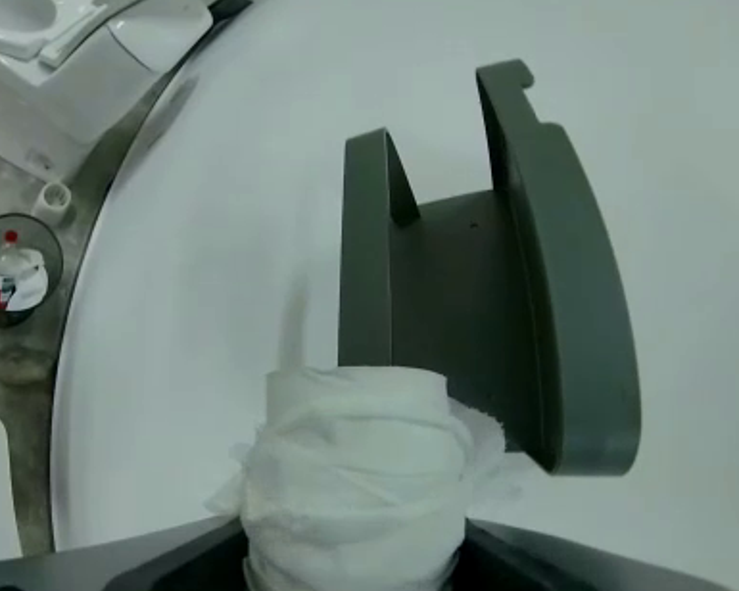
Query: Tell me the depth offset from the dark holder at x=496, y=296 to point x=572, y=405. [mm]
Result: -107
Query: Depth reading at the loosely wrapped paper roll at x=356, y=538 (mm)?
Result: 51
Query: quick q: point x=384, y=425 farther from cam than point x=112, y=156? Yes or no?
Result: no
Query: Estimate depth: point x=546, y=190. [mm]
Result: 84
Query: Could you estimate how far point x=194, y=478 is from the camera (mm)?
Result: 207
